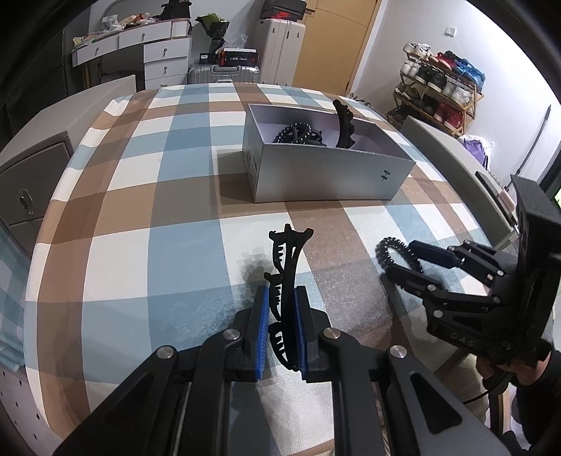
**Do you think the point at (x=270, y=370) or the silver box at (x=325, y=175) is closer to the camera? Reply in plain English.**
The point at (x=270, y=370) is closer to the camera.

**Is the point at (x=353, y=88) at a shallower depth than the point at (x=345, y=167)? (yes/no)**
No

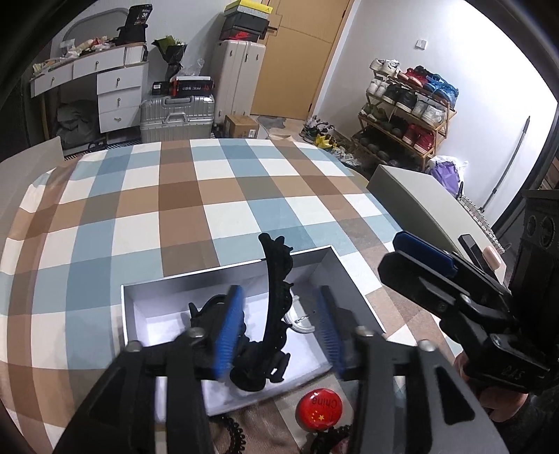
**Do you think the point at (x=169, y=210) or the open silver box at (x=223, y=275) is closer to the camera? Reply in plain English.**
The open silver box at (x=223, y=275) is closer to the camera.

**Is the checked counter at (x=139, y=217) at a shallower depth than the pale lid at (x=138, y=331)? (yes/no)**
No

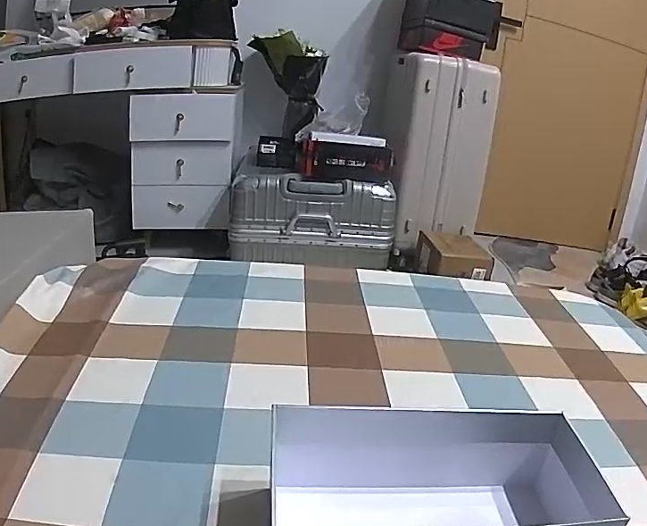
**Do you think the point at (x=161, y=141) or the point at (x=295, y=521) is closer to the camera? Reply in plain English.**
The point at (x=295, y=521) is closer to the camera.

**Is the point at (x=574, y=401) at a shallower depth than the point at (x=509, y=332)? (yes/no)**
Yes

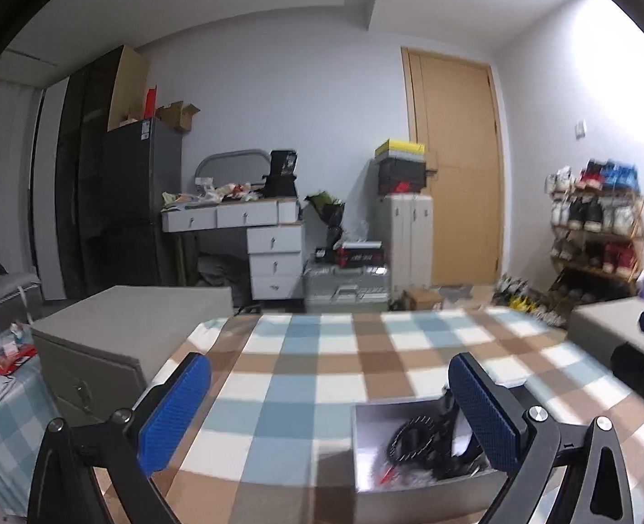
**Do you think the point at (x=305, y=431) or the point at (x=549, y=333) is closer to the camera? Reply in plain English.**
The point at (x=305, y=431) is closer to the camera.

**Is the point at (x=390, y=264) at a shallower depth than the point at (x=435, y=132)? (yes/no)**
Yes

